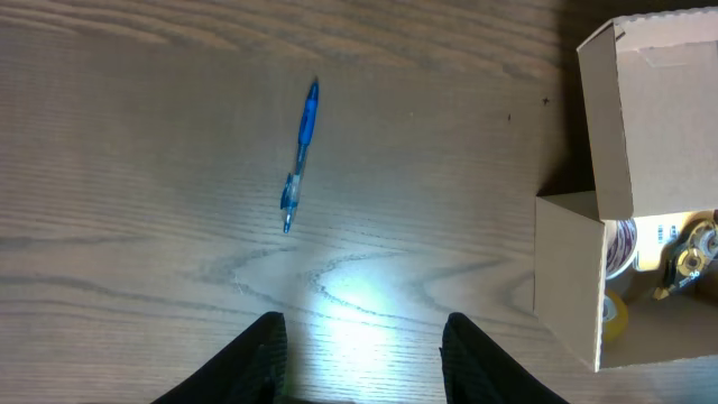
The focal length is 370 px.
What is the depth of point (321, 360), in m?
0.399
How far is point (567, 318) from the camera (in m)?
0.336
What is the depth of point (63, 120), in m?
0.325
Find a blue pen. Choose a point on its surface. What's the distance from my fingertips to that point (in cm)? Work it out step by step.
Where the fingertips would meet: at (357, 331), depth ≈ 9.5 cm
Blue pen: at (290, 195), depth ≈ 34.9 cm
Forward = object depth − fingertip depth = 34.9 − 9.5 = 25.4 cm
Right of the fingertips ≈ -6.7 cm
Down from the fingertips ≈ -4.0 cm
Distance = √(forward² + right² + down²) = √(25.4² + (-6.7)² + (-4.0)²) = 26.6 cm
